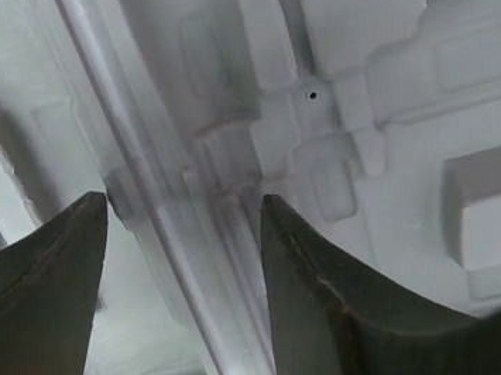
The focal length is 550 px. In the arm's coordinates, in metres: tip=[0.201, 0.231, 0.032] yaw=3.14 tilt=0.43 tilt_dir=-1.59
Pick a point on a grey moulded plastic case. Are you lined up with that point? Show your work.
Grey moulded plastic case: pixel (377, 13)
Spot straight below the gripper: (182, 204)
Offset right in the image ≈ 0.048 m
Offset up in the image ≈ 0.051 m
Image right, in the arm's axes = (cos(yaw), sin(yaw)) = (cos(3.14), sin(3.14)) = (-1.000, 0.002)
Image up, in the arm's axes = (-sin(yaw), cos(yaw)) = (-0.002, -1.000)
Move = offset right × image right + offset up × image up = 0.048 × (-1.000, 0.002) + 0.051 × (-0.002, -1.000) = (-0.048, -0.051) m
New position = tip + move = (0.201, 0.231) + (-0.048, -0.051) = (0.153, 0.180) m
Distance to move = √((-0.048)² + (-0.051)²) = 0.070 m
Lined up (within 0.02 m)? 0.070 ≥ 0.02, so no
